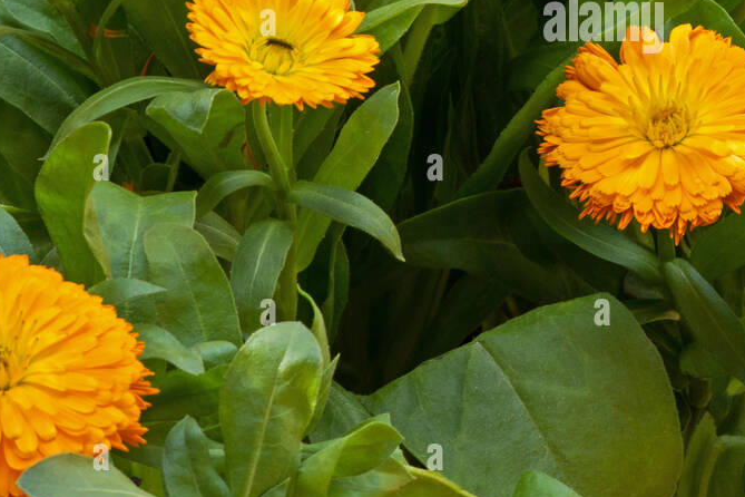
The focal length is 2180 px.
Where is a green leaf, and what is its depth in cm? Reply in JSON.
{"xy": [550, 410], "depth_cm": 58.1}
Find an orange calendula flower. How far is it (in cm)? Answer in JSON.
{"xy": [663, 129], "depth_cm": 57.4}
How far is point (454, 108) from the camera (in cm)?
67.1
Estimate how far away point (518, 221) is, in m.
0.631
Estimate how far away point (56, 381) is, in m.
0.458
